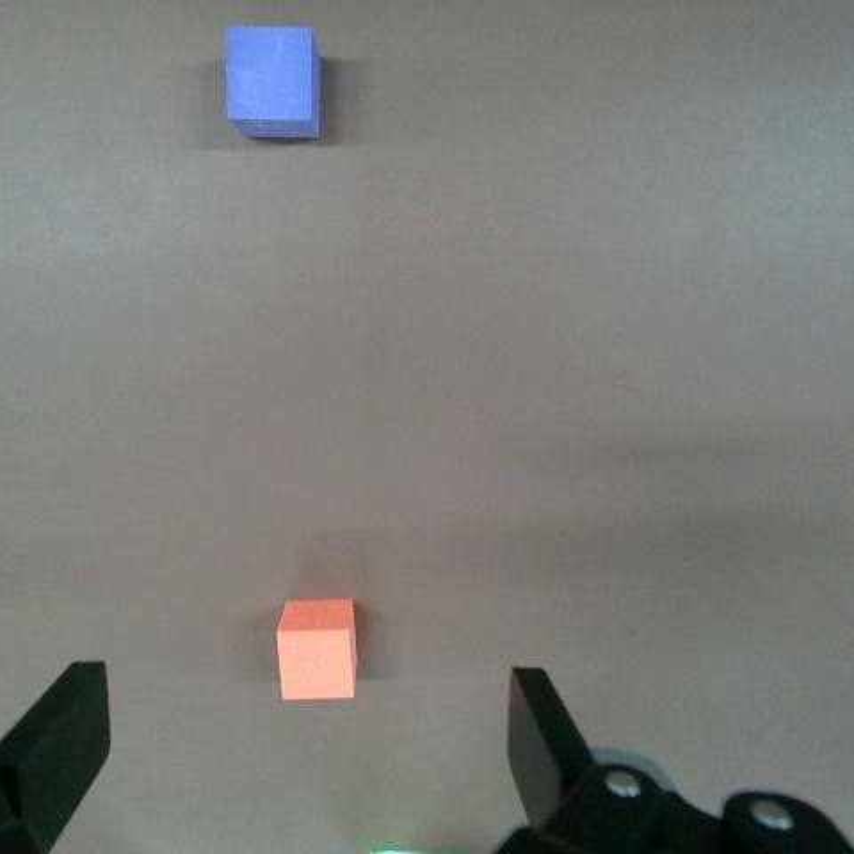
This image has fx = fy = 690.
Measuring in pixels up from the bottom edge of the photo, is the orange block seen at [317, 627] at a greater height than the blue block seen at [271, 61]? no
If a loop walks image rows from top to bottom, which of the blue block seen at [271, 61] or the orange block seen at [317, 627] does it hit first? the blue block
